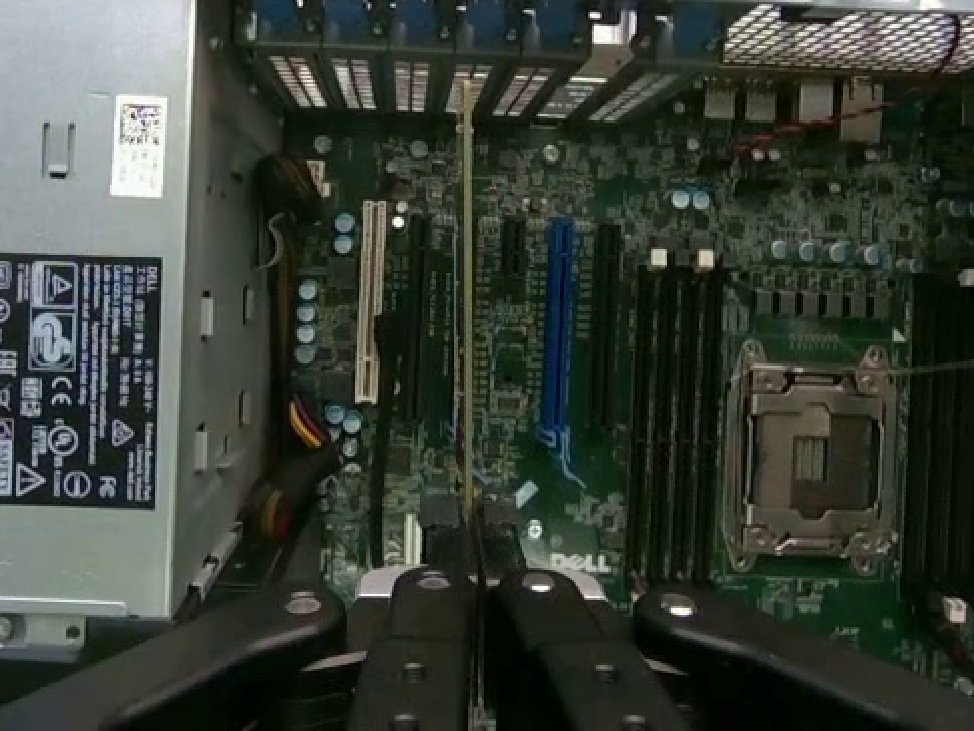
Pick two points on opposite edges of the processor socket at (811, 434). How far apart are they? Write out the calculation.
Real span ≈ 8.3 cm
Endpoints: (808, 556), (813, 367)
Span in pixels = √((813 − 808)² + (556 − 367)²) = 189 px
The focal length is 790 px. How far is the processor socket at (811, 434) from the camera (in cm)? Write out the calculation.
Depth = focal length × real span ÷ span in pixels = 790 × 8.3 ÷ 189 = 34.7 cm
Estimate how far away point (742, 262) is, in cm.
34.8
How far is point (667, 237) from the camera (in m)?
0.347
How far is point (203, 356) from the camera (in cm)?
22.9
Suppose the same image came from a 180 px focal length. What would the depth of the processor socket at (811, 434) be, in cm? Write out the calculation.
Depth = focal length × real span ÷ span in pixels = 180 × 8.3 ÷ 189 = 7.9 cm
